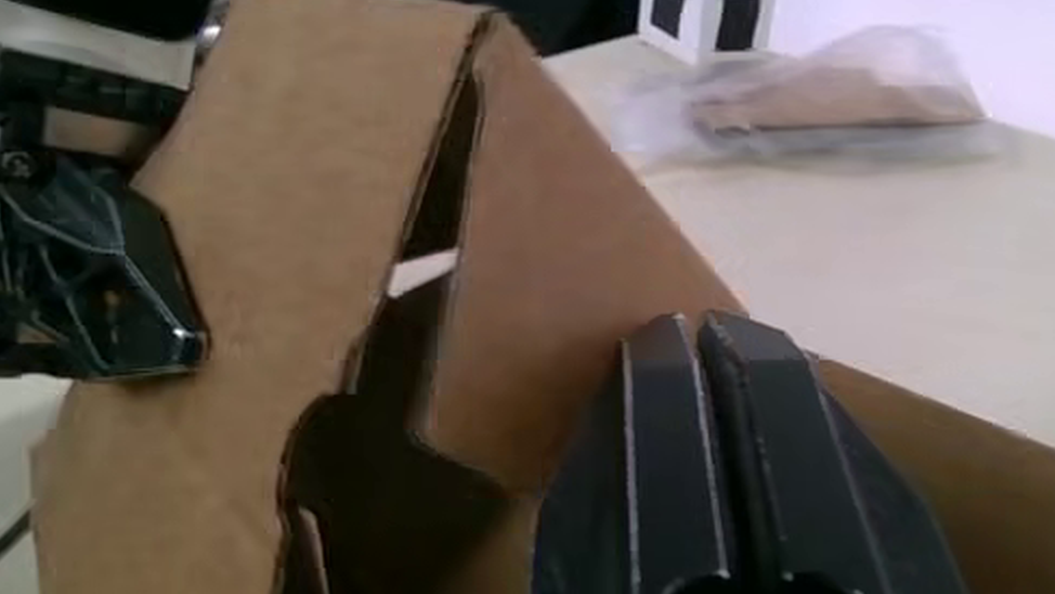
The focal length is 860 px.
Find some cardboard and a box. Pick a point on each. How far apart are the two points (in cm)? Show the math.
Cardboard: at (287, 536), depth ≈ 8.8 cm
Box: at (705, 16), depth ≈ 78.1 cm
Difference across the image ≈ 32.3 cm
Depth difference = 78.1 - 8.8 = 69.3 cm
Distance = sqrt(difference across the image^2 + depth difference^2) = sqrt(32.3^2 + 69.3^2) = 76.5 cm
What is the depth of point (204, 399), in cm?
10.7
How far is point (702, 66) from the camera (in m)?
0.794
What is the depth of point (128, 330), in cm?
11.8
